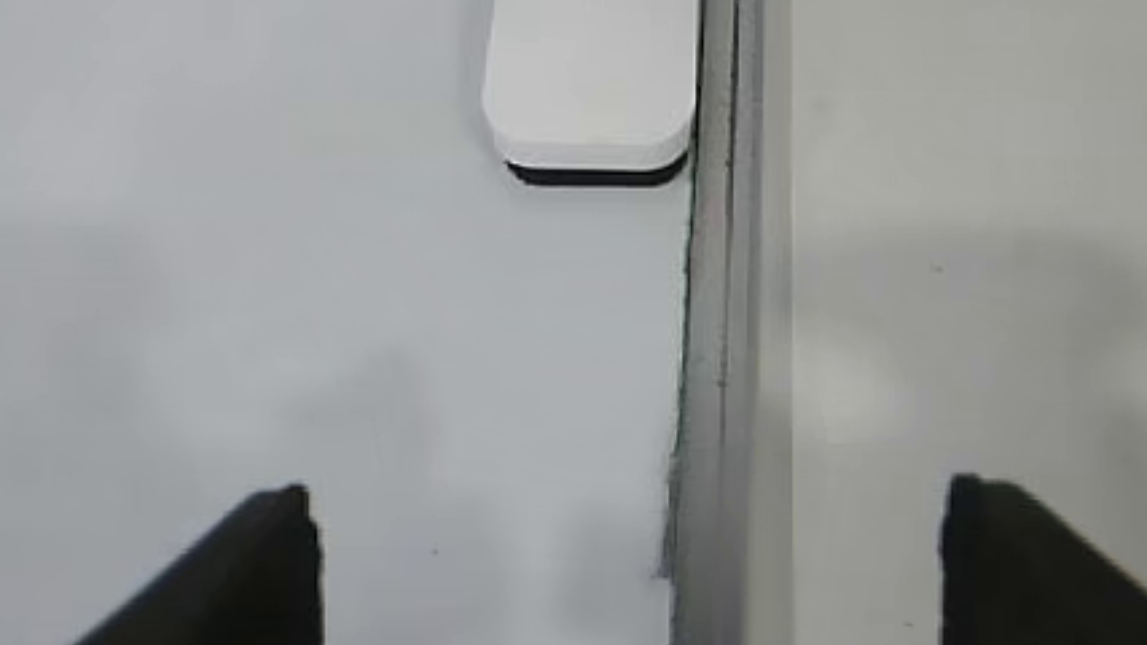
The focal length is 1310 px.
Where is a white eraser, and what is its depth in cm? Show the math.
Position in the image: (597, 1)
Opposite edges: (494, 13), (698, 19)
Apparent size = sqrt((698 - 494)^2 + (19 - 13)^2) = 204 px
Physical size ≈ 6.2 cm
Distance from the camera = focal length * physical size / apparent size = 1310 * 6.2 / 204 = 39.8 cm
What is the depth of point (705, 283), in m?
0.377
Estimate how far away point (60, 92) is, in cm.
42.8
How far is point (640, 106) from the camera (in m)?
0.378
